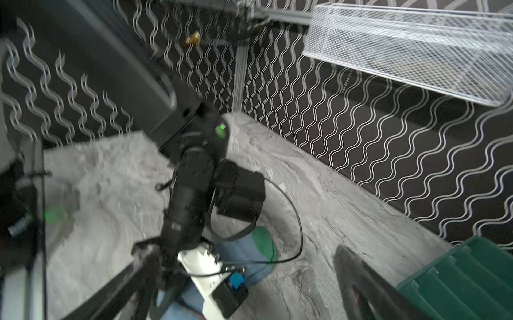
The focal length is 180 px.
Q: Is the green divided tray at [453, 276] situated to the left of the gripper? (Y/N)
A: N
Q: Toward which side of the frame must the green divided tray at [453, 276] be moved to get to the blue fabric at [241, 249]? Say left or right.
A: left
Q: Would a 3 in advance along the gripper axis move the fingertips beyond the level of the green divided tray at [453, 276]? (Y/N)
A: N
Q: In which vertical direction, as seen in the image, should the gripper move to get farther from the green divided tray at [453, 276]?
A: up
